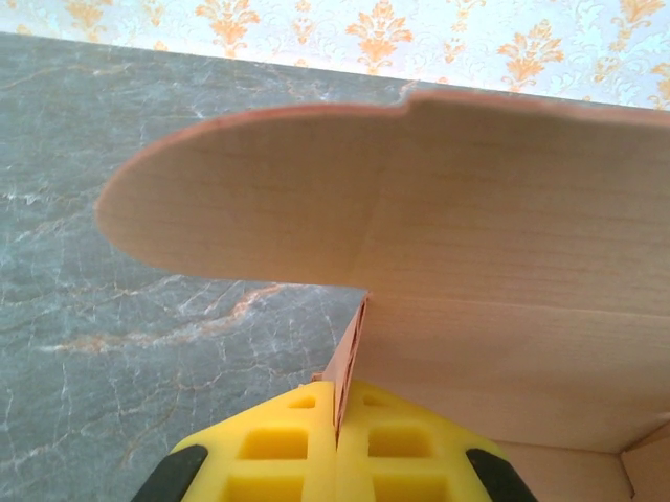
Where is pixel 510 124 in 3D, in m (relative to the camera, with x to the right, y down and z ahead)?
(0.020, -0.014, 0.046)

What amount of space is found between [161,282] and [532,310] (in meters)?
0.201

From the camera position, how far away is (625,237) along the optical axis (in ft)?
0.195

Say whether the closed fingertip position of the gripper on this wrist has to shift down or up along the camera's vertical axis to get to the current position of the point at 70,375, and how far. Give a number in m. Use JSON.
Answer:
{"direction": "down", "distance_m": 0.024}

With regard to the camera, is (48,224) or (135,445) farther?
(48,224)

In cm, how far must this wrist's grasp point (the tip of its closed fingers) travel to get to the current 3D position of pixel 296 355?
11.8

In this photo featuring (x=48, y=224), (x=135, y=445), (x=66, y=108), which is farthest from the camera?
(x=66, y=108)

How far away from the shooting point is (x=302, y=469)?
2.30 inches

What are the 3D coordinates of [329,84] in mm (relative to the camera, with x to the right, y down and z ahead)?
(-1, -158, 386)

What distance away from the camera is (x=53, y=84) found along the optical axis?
35.2 cm

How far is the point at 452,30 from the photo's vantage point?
1.224 ft

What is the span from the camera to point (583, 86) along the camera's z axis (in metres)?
0.398

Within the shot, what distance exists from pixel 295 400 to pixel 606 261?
0.197 feet

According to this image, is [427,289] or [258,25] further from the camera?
[258,25]

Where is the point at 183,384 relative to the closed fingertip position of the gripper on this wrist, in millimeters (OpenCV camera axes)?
(-71, 28, 101)

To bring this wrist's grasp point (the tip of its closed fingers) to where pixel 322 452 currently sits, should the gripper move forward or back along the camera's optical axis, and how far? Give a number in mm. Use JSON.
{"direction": "back", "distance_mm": 31}

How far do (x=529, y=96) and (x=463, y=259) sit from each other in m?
0.409

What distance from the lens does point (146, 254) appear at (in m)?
0.071

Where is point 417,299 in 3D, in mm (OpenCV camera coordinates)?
(17, 9, 80)

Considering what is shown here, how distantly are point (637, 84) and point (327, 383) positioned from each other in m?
0.462

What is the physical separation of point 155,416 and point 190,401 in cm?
1.6

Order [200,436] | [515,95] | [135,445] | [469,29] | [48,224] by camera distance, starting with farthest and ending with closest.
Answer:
[515,95] → [469,29] → [48,224] → [135,445] → [200,436]

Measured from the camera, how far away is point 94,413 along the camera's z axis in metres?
0.183

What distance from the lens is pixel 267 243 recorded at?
66 millimetres

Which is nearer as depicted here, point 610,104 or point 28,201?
point 28,201

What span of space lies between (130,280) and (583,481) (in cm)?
23.6

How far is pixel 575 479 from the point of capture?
0.162 m
